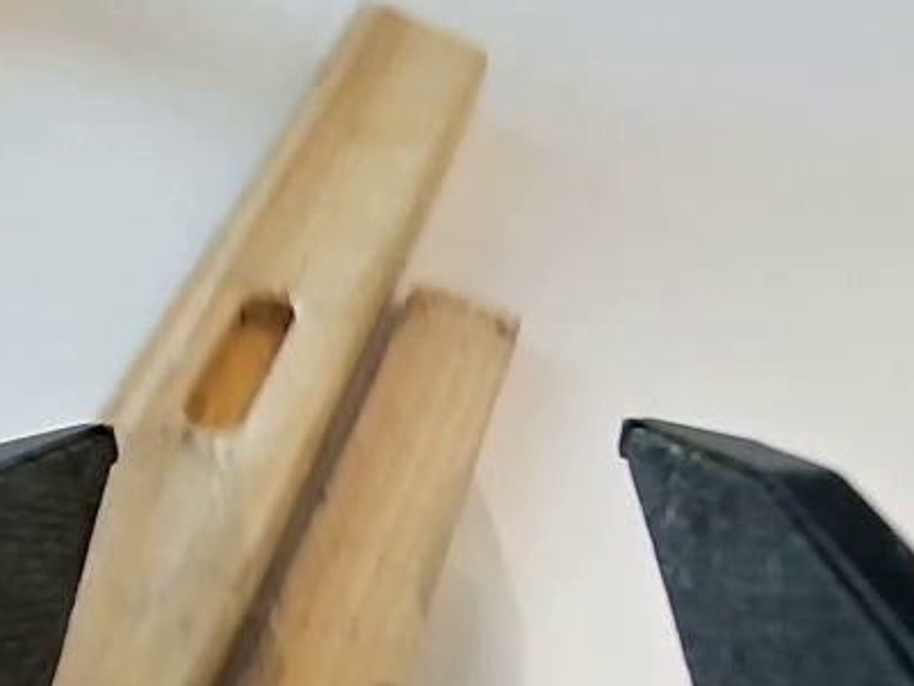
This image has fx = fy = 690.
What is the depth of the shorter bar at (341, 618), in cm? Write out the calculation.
Physical size: about 2.3 cm
Edges: (266, 586), (413, 649)
Size in the image = sqrt((413 - 266)^2 + (649 - 586)^2) = 160 px
Distance from the camera = focal length * physical size / size in the image = 690 * 2.3 / 160 = 9.9 cm
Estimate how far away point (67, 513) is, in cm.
8.5
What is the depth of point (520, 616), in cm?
12.1
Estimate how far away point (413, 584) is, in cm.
10.1
